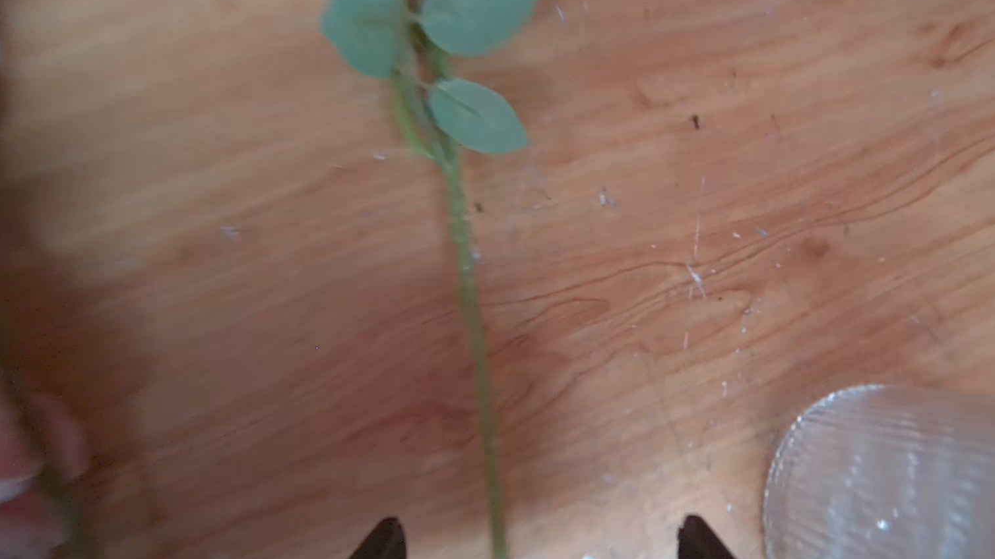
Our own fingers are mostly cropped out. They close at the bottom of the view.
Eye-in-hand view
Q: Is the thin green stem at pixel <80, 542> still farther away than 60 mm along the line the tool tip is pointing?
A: No.
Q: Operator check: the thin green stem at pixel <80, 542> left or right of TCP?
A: Left.
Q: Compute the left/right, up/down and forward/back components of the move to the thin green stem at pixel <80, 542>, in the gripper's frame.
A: Left 141 mm, down 40 mm and forward 30 mm.
